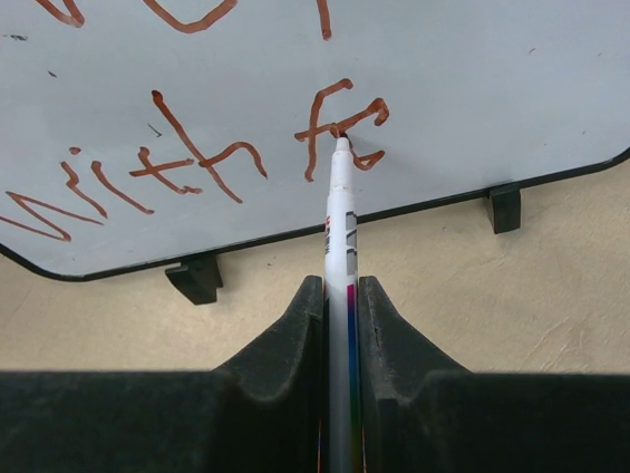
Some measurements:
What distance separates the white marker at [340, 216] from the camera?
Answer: 144 millimetres
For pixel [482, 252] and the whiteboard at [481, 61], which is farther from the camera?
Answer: pixel [482, 252]
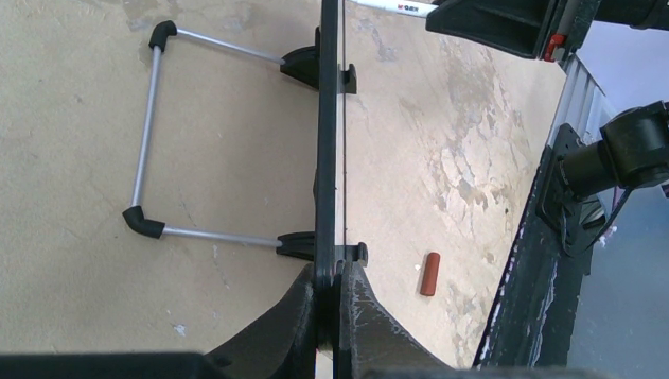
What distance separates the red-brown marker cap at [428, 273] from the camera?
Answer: 404 millimetres
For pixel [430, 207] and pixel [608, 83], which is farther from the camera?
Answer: pixel [608, 83]
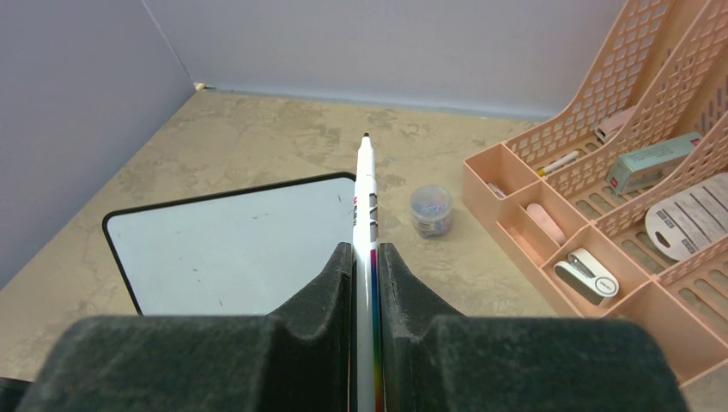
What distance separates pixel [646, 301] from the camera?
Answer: 378 millimetres
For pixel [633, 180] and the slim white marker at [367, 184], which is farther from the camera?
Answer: pixel [633, 180]
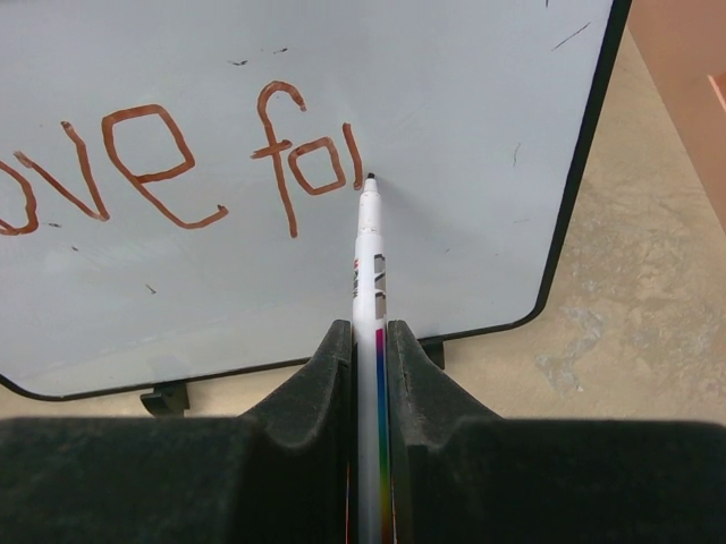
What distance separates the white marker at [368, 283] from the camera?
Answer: 148 millimetres
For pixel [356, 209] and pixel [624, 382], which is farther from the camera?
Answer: pixel [624, 382]
